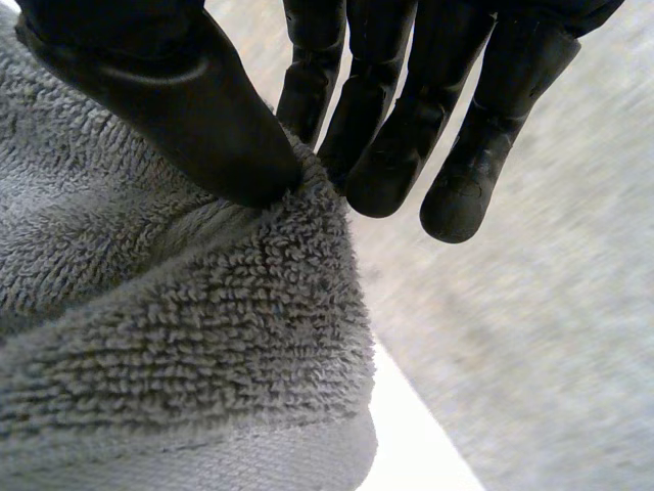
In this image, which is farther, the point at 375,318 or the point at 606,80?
the point at 375,318

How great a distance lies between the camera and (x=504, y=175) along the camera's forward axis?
61.1 centimetres

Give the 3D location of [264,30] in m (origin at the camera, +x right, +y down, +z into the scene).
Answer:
(-0.120, -0.428, 0.809)

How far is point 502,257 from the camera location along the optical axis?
624 mm

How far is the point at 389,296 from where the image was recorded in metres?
0.724

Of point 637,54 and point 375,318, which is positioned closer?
point 637,54

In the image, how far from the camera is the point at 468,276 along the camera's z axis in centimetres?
65.3

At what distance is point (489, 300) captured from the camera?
0.638 metres

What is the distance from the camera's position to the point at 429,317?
0.691 m

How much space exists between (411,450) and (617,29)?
66.0 cm

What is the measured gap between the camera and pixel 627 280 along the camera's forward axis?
0.546 m

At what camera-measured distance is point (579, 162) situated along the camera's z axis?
0.562 metres

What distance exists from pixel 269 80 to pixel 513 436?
2.555ft

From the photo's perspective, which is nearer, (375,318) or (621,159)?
(621,159)

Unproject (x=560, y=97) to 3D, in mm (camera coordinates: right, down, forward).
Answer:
(336, -205, 566)

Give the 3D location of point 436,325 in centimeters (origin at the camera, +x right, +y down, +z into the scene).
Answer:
(19.3, 14.2, 68.6)

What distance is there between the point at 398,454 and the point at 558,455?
24.8 centimetres

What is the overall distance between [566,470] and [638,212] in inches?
15.55

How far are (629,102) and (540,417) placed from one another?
0.470 m

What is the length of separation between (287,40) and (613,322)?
0.731 m

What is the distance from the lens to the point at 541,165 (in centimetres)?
58.7
